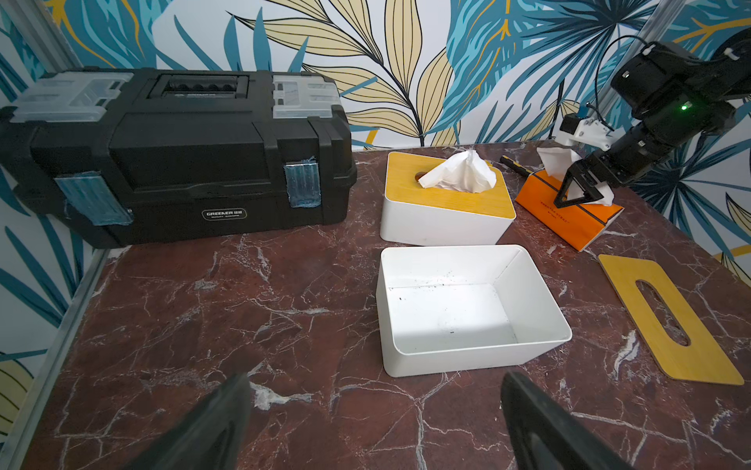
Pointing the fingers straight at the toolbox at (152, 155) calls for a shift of 26.6 cm left and 2.5 cm up.
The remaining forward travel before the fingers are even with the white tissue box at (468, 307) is 25.7 cm.
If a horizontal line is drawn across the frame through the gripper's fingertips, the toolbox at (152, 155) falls above it.
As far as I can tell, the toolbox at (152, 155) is 31.4 cm from the camera.
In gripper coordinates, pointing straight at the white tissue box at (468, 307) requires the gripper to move down.
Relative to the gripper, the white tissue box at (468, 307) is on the right.
